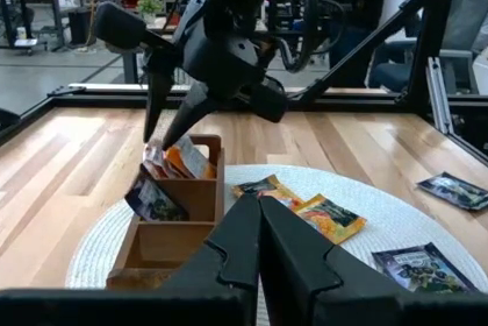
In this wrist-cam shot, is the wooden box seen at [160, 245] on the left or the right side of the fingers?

left

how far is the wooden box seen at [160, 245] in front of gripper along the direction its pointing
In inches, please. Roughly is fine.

7

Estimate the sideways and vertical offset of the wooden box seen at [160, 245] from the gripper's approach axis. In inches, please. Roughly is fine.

left: 3, down: 5

